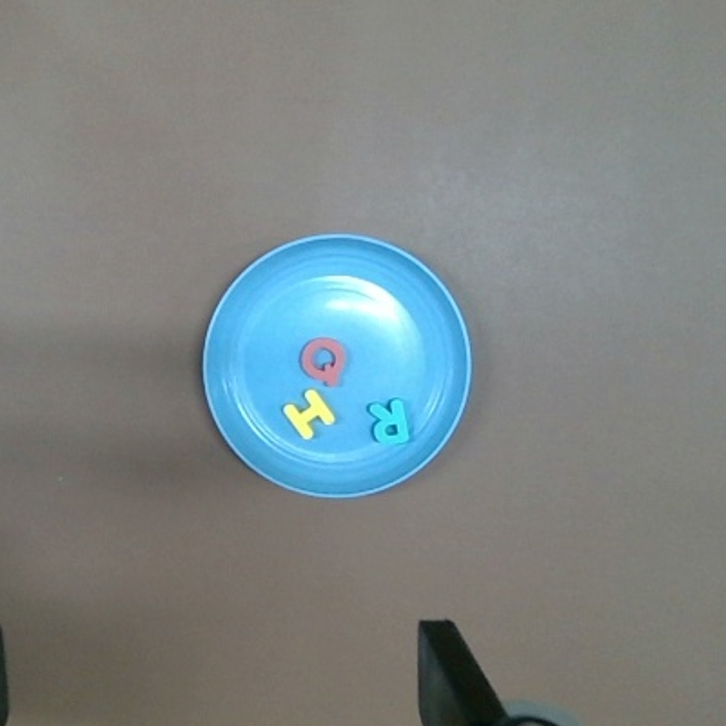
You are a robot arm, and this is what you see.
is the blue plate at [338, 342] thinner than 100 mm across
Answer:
no
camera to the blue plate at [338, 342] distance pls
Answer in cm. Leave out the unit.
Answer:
53.6
